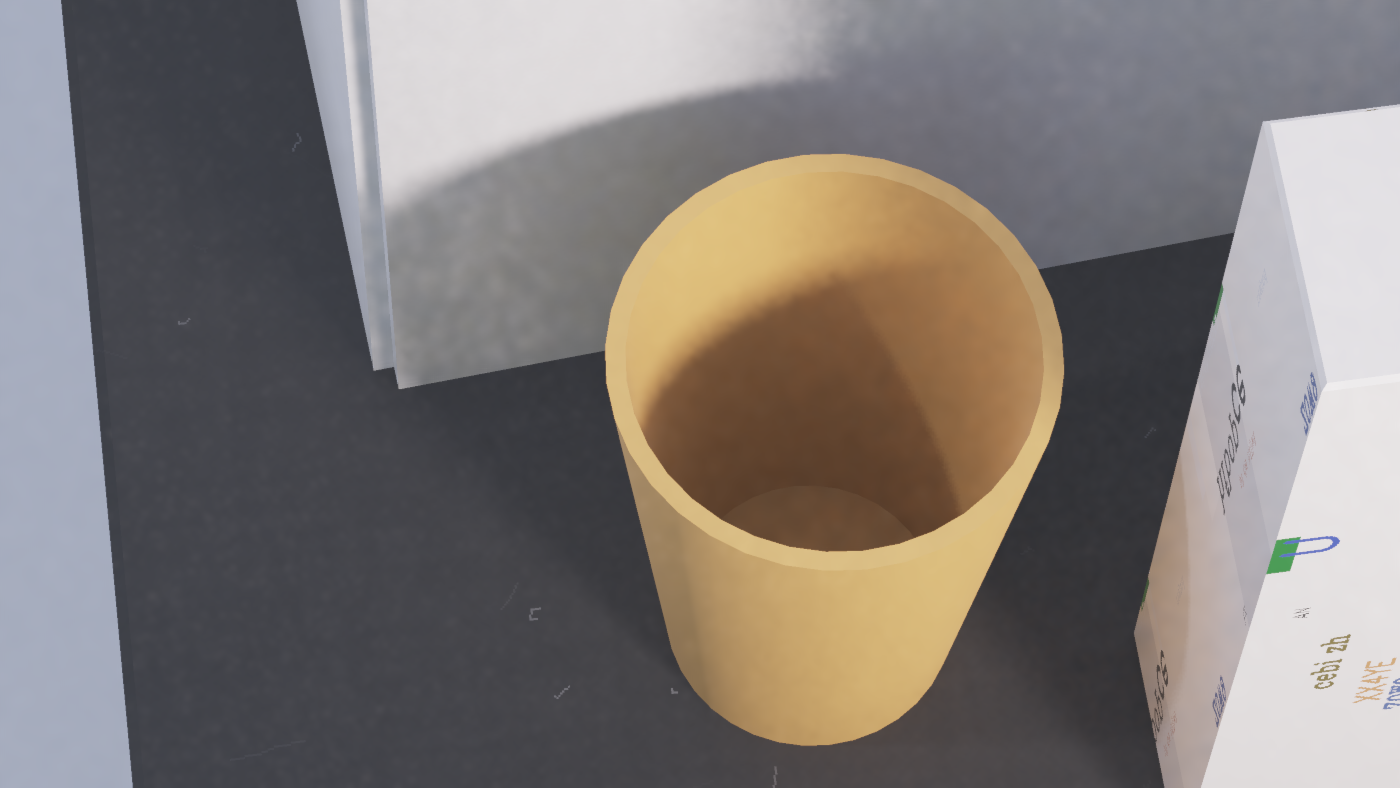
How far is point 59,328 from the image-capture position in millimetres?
1687

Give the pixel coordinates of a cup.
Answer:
[827,431]

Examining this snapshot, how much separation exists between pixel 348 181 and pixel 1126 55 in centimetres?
12.7

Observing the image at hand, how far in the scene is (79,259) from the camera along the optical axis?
5.570 feet

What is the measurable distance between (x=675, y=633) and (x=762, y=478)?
38 millimetres

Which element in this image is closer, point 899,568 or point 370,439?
point 899,568

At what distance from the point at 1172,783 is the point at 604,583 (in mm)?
100

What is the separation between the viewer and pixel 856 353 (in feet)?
2.76

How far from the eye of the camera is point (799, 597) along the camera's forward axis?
78.4 cm

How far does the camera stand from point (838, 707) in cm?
84.2

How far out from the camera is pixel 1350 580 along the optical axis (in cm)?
75.3

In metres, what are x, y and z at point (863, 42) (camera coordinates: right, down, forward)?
(0.025, -0.054, 0.810)

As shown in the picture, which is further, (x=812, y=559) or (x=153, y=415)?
(x=153, y=415)

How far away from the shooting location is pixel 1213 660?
2.620ft

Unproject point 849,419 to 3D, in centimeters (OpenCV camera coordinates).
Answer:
(2.4, 0.4, 85.9)

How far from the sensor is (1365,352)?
69.0 cm

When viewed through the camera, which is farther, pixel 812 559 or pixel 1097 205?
pixel 1097 205

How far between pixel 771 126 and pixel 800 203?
30mm
